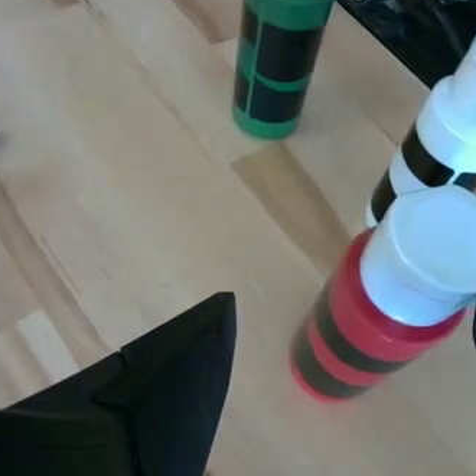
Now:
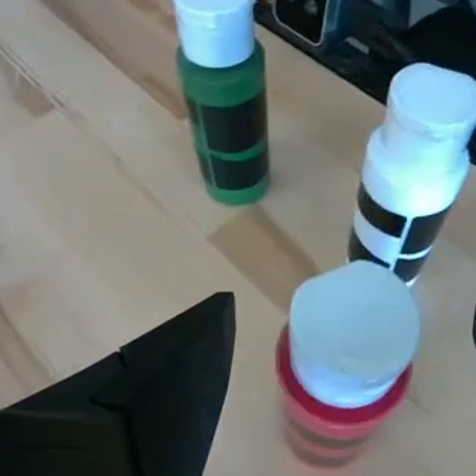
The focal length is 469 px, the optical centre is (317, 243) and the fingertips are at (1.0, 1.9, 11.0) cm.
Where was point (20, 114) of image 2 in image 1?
[41, 0]
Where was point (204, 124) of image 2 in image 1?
[259, 43]
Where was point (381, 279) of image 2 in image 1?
[470, 208]
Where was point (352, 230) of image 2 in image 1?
[384, 181]
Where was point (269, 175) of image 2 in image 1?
[300, 115]
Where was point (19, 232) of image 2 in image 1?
[28, 122]
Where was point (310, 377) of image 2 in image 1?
[377, 287]
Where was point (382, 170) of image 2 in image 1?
[444, 119]
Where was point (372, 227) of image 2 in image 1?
[413, 177]
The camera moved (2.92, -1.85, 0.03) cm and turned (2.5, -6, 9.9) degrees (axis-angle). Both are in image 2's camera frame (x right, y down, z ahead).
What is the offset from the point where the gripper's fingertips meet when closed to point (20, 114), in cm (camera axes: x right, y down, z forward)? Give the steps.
Match in image 1: (41, 0)
Lens distortion: small
Without the rotation = (41, 0) rotated by (-2.5, 6, -9.9) degrees = (75, 81)
Shift in x = 75 - 20 = 55 px
Pixels from centre = 75 - 317 = -242 px
Depth = (focal length * move right - pixels from centre * move ahead) / shift = (469 * 2.92 - (-242) * 0.03) / 55 = (1369.48 - (-7.26)) / 55 = 1376.74 / 55 = 25.0 cm
Right of the camera: about -16.0 cm
Down from the camera: about -7.0 cm
Offset = (right, down, depth) - fingertips = (-16.0, -7.0, 25.0) - (1.0, 1.9, 11.0) = (-17.0, -8.9, 14.0) cm
Would the fingertips close on that exact spot? no
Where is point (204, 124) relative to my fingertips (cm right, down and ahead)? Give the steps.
Match in image 1: (259, 43)
Lens distortion: small
Without the rotation = (259, 43) rotated by (-2.5, 6, -9.9) degrees = (278, 77)
Shift in x = 278 - 204 = 74 px
Pixels from centre = 278 - 317 = -39 px
Depth = (focal length * move right - pixels from centre * move ahead) / shift = (469 * 2.92 - (-39) * 0.03) / 74 = (1369.48 - (-1.17)) / 74 = 1370.65 / 74 = 18.5 cm
Right of the camera = (x - centre x) * depth / focal length = (204 - 317) * 18.5 / 469 = -4.5 cm
Down from the camera = (y - centre y) * depth / focal length = (124 - 243) * 18.5 / 469 = -4.7 cm
Offset = (right, down, depth) - fingertips = (-4.5, -4.7, 18.5) - (1.0, 1.9, 11.0) = (-5.5, -6.6, 7.5) cm
Would the fingertips close on that exact spot? no
